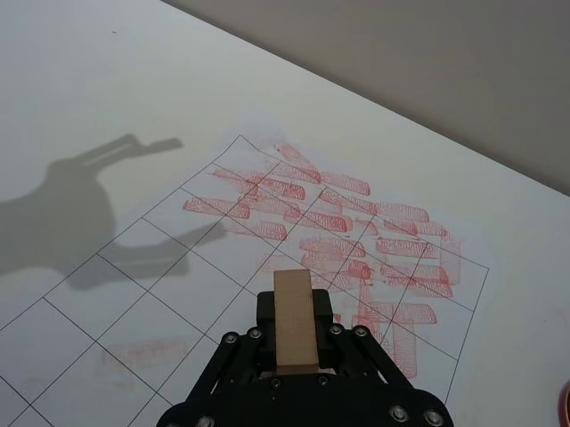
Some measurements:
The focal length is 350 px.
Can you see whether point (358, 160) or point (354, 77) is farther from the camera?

Point (354, 77).

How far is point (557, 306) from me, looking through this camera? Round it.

22 centimeters.

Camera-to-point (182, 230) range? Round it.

21 centimeters.

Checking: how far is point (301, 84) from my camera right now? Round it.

30 centimeters.

